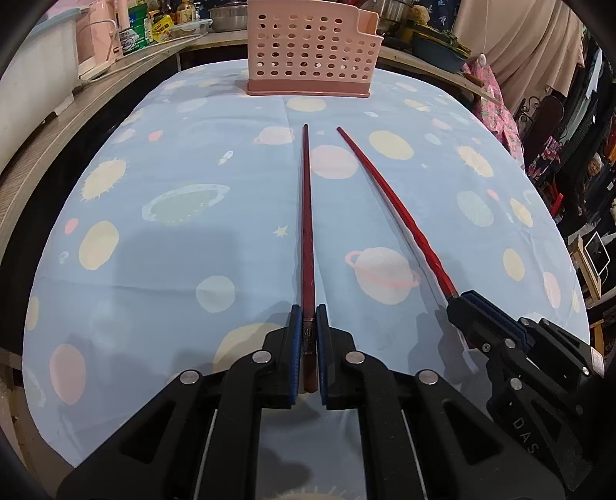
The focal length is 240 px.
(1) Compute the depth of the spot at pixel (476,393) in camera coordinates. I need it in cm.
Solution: 10.9 cm
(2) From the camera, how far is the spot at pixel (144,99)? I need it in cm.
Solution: 27.3 cm
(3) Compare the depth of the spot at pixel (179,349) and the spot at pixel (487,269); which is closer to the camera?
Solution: the spot at pixel (179,349)
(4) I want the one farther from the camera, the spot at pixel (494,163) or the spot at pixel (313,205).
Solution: the spot at pixel (494,163)
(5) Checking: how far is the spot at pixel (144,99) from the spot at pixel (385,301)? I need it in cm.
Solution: 46.1 cm
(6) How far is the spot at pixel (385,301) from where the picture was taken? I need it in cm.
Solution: 14.1 cm
